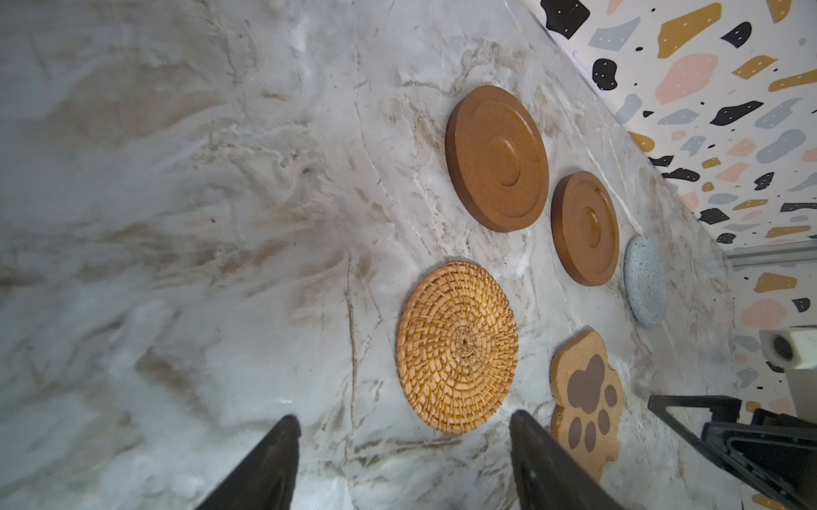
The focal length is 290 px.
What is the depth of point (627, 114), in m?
0.405
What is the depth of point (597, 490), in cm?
6.3
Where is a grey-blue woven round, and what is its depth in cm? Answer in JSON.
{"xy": [646, 283], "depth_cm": 35.0}
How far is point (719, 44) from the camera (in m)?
0.311
